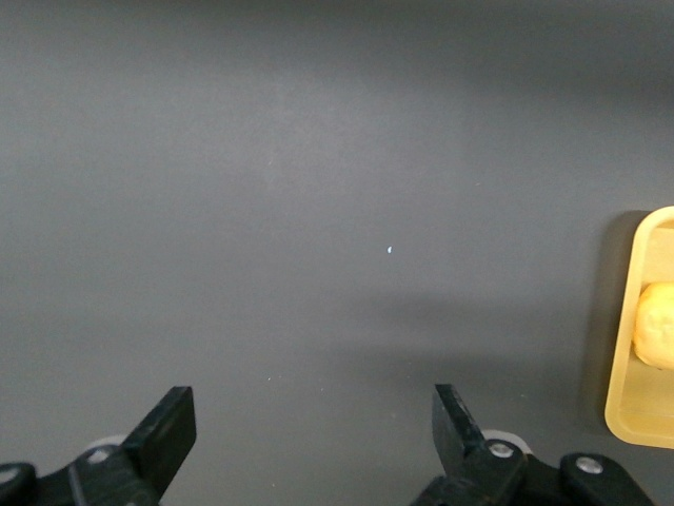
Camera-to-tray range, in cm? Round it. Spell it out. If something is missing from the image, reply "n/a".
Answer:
Forty-seven centimetres
